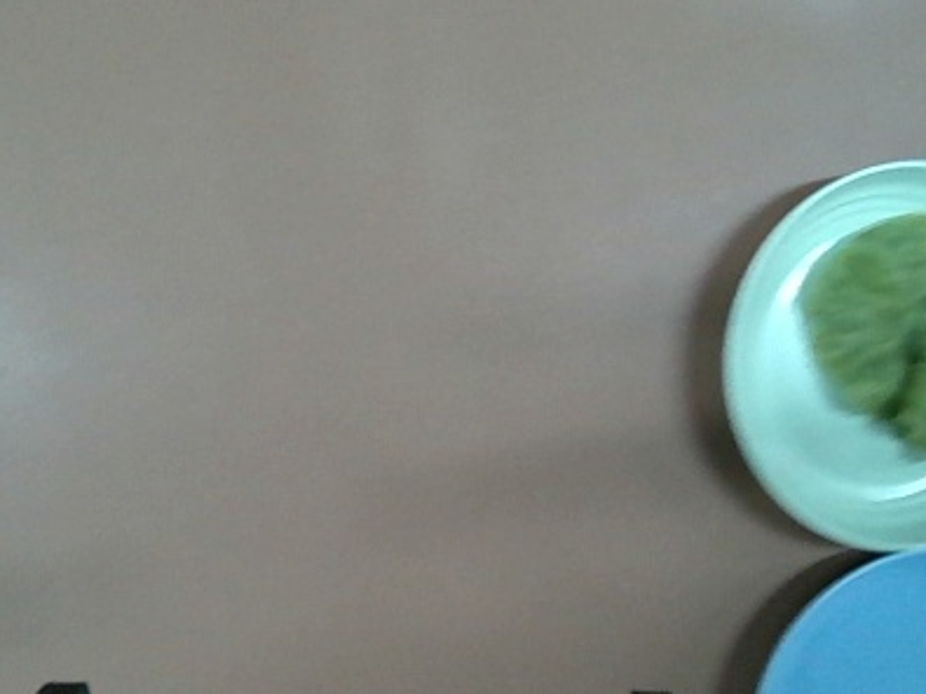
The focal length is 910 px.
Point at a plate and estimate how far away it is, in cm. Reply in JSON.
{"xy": [824, 458], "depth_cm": 47.7}
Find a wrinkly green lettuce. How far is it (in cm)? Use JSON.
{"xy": [892, 298], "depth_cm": 46.6}
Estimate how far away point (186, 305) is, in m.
0.442
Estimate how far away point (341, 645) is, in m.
0.464
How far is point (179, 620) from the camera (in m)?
0.453
